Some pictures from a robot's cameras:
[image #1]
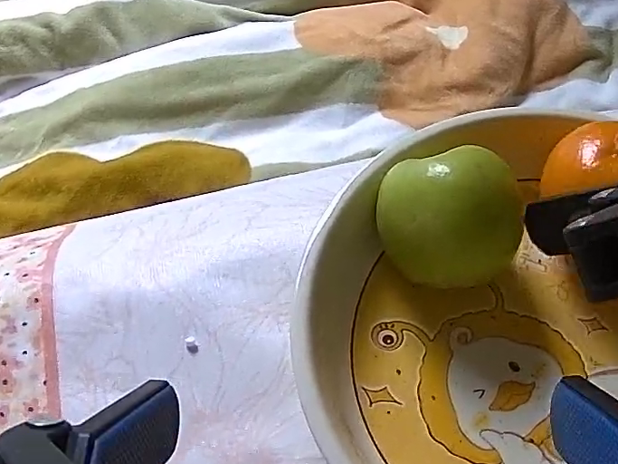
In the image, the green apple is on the right.
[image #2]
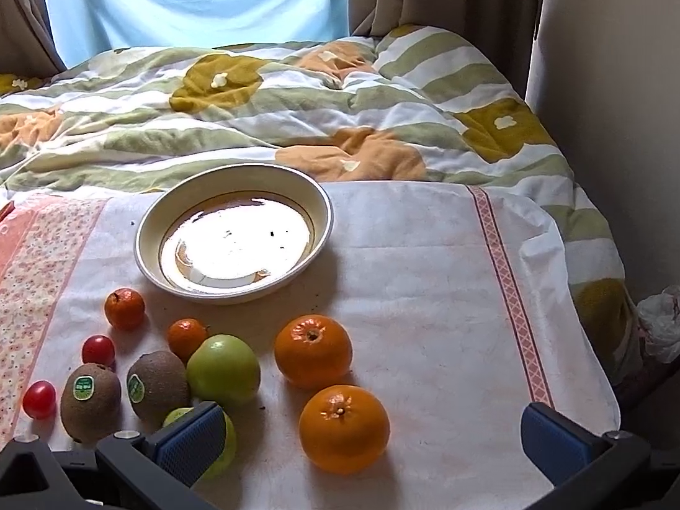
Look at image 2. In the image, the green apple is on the left.
